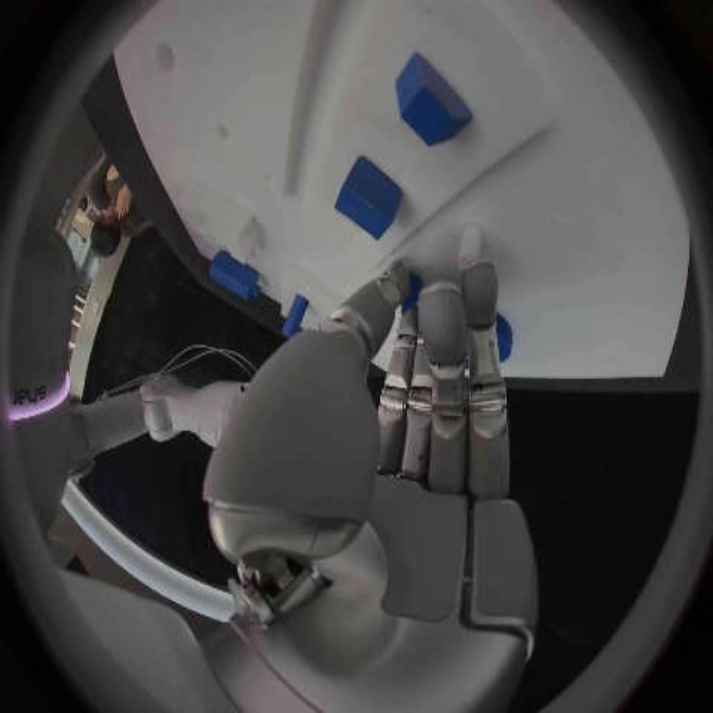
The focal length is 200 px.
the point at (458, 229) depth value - 0.08 m.
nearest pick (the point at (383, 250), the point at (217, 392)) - The point at (383, 250).
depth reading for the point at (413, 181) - 0.06 m.
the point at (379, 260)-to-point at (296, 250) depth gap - 0.03 m.
